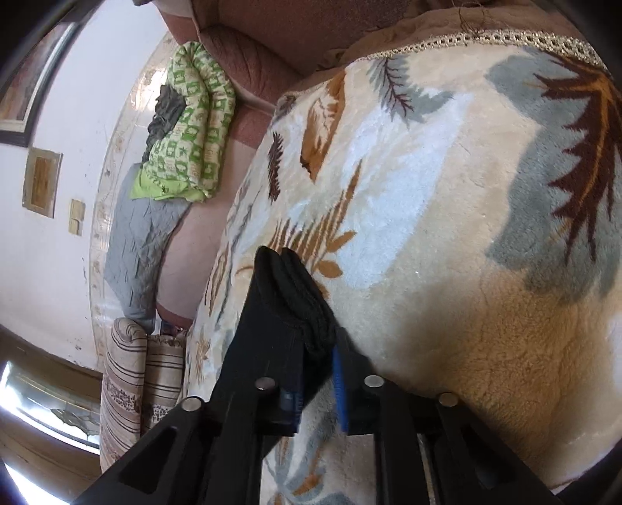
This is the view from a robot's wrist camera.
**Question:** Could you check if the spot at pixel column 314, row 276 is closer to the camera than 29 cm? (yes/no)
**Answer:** Yes

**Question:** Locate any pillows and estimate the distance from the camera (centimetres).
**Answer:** column 136, row 373, 51.8 cm

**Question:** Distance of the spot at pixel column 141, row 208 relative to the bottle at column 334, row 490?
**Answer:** I'd need a view that shows the bottle, and this one doesn't.

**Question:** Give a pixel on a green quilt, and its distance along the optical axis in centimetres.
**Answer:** column 191, row 128, 44.4 cm

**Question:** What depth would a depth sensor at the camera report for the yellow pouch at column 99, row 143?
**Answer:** This photo doesn't show any yellow pouch.

